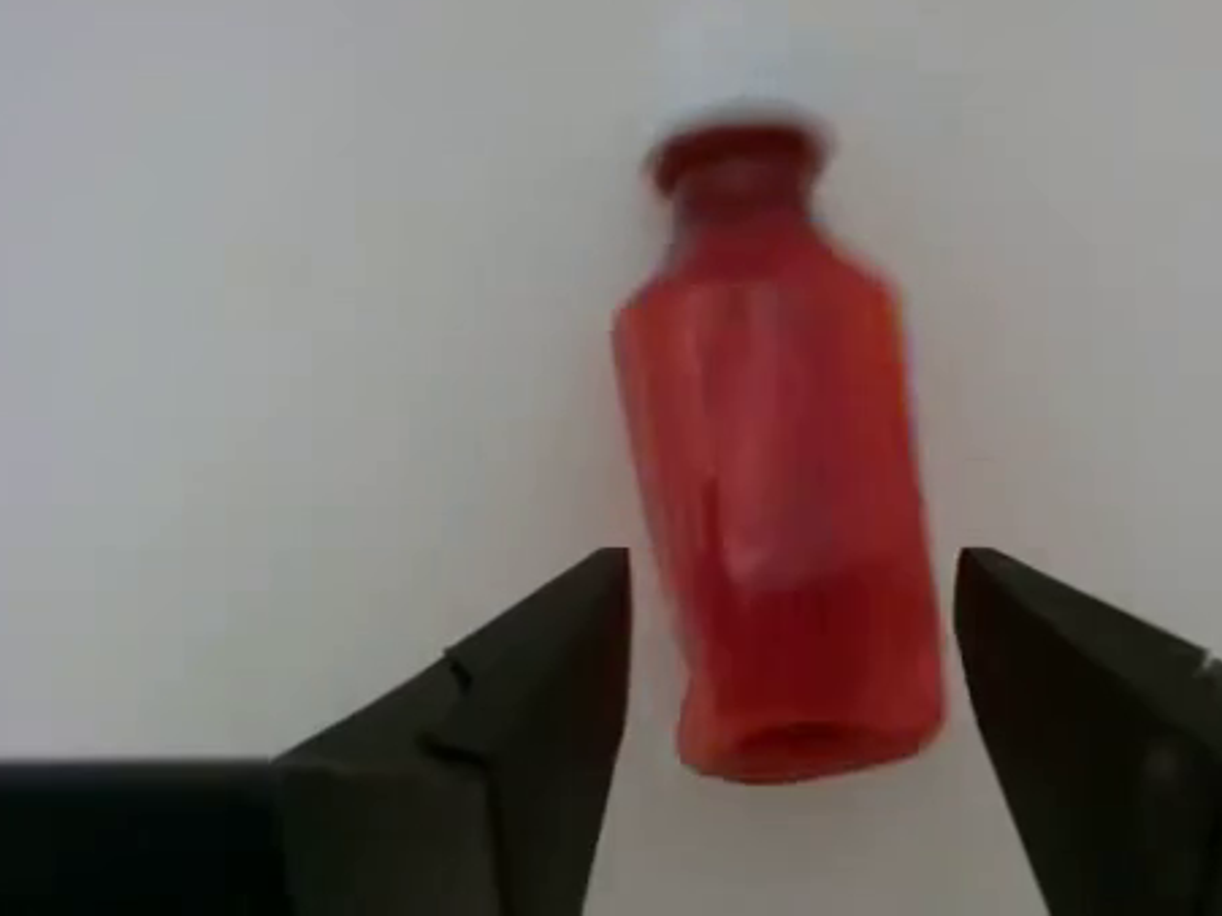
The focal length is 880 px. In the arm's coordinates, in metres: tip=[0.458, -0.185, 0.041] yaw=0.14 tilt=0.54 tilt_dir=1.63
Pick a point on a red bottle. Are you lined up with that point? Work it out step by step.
Red bottle: pixel (778, 494)
Spot straight below the gripper: (795, 583)
Offset right in the picture ≈ -0.003 m
Offset up in the picture ≈ 0.010 m
Picture right, in the arm's axes = (cos(yaw), sin(yaw)) = (cos(0.14), sin(0.14)) = (0.990, 0.140)
Picture up, in the arm's axes = (-sin(yaw), cos(yaw)) = (-0.140, 0.990)
Move = offset right * picture right + offset up * picture up = -0.003 * (0.990, 0.140) + 0.010 * (-0.140, 0.990) = (-0.004, 0.009) m
Goal = tip + move = (0.458, -0.185) + (-0.004, 0.009) = (0.454, -0.176) m
Distance to move = sqrt((-0.004)^2 + 0.009^2) = 0.010 m
Lined up (within 0.02 m)? 0.010 < 0.02, so yes
